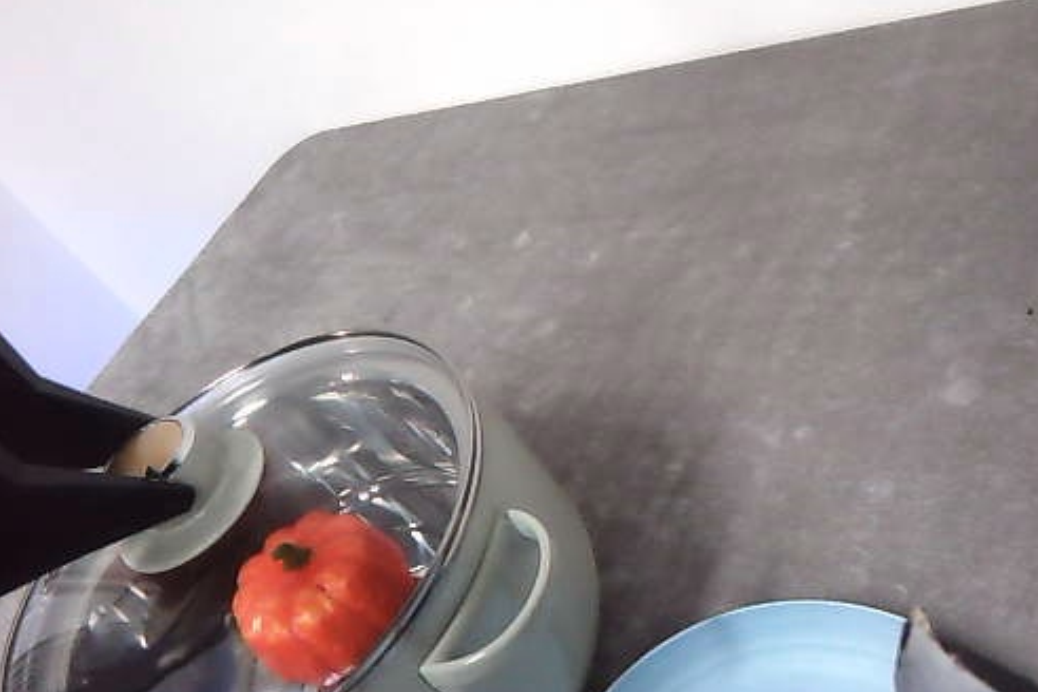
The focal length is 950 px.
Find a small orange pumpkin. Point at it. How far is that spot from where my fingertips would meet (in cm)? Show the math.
Where the fingertips would meet: pixel (568, 645), depth ≈ 13.4 cm
Small orange pumpkin: pixel (321, 593), depth ≈ 41.5 cm
Forward = object depth − fingertip depth = 41.5 − 13.4 = 28.1 cm
Right of the fingertips ≈ -10.8 cm
Down from the fingertips ≈ 3.2 cm
Distance = √(forward² + right² + down²) = √(28.1² + (-10.8)² + 3.2²) = 30.3 cm
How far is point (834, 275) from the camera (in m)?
0.542
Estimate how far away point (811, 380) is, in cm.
50.1
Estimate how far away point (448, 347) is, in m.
0.669
